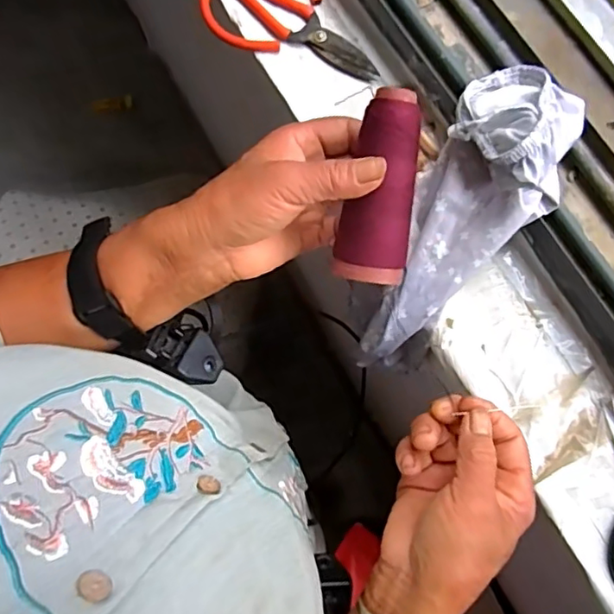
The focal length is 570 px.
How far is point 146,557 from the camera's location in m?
0.255

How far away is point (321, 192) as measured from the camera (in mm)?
297

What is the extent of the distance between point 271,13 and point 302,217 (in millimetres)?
195

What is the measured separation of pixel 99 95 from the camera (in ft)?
4.560

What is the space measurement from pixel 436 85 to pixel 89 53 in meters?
1.273

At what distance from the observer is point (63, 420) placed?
276 millimetres

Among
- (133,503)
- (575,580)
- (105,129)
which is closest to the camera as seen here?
(133,503)

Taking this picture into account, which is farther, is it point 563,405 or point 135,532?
point 563,405

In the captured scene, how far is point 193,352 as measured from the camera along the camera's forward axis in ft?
1.156

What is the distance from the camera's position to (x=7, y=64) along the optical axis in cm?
140.0

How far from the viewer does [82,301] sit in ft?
1.098

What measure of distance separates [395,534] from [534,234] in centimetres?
21.1

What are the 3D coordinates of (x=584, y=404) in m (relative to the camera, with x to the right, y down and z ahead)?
(0.181, 0.063, 0.361)

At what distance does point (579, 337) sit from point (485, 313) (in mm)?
64

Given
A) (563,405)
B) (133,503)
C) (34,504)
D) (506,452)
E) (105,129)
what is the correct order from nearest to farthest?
(34,504), (133,503), (506,452), (563,405), (105,129)

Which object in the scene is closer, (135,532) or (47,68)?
(135,532)

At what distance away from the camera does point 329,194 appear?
0.978ft

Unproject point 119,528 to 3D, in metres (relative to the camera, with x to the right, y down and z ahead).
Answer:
(-0.081, 0.095, 0.256)

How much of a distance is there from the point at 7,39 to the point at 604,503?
5.223ft

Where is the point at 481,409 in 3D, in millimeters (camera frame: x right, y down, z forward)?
(100, 58, 320)

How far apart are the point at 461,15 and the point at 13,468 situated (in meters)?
0.394

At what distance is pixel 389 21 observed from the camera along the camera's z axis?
402 mm

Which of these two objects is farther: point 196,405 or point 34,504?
point 196,405
